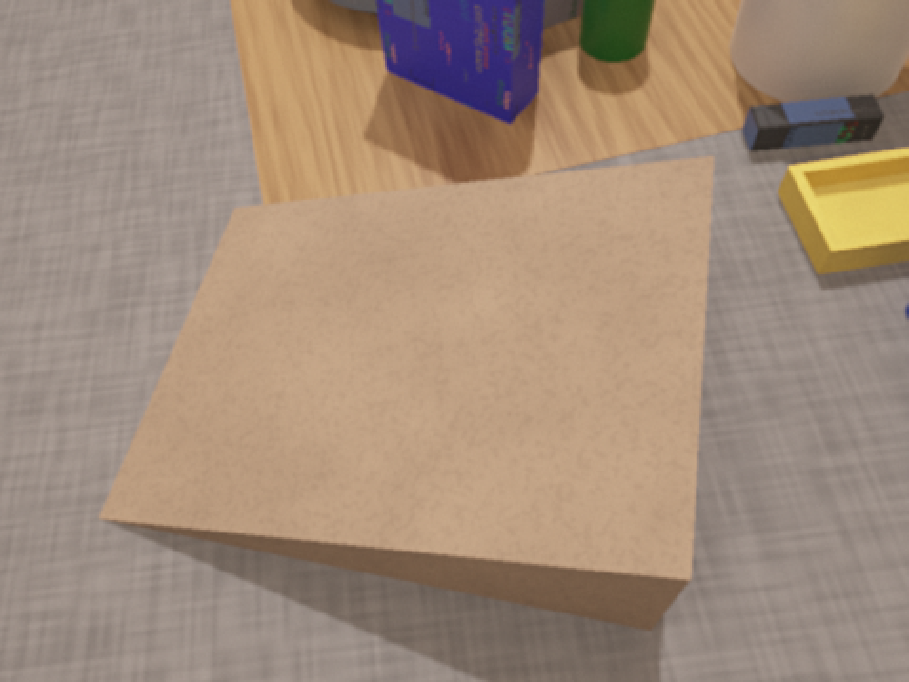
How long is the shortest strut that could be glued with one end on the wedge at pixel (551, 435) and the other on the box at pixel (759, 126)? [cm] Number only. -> 7
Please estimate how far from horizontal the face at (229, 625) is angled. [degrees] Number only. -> 0
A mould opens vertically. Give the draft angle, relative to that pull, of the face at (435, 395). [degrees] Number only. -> 73
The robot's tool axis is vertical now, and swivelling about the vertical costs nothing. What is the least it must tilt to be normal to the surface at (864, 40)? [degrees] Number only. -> 90
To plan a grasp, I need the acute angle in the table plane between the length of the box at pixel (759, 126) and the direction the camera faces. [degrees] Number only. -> 90
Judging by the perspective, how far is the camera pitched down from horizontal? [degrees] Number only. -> 58
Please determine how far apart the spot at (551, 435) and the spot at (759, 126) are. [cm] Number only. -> 19
